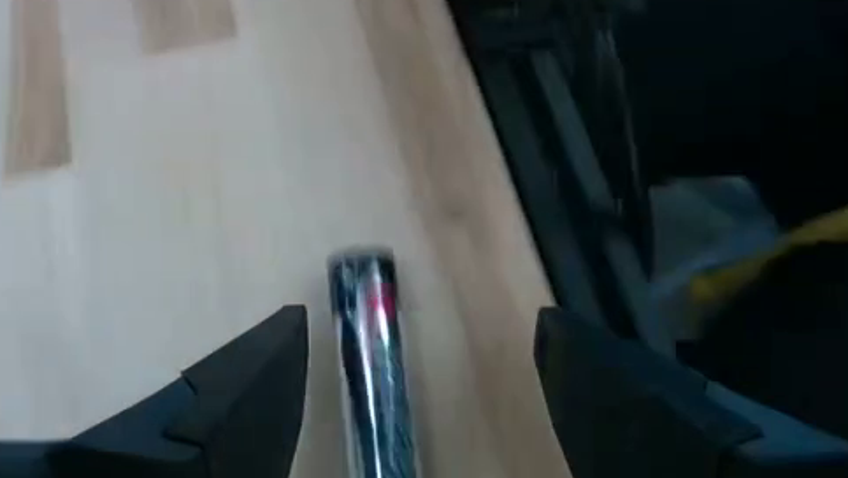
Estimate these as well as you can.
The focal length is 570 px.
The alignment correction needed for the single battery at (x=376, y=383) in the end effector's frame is 0.9 cm to the left and 1.0 cm down.
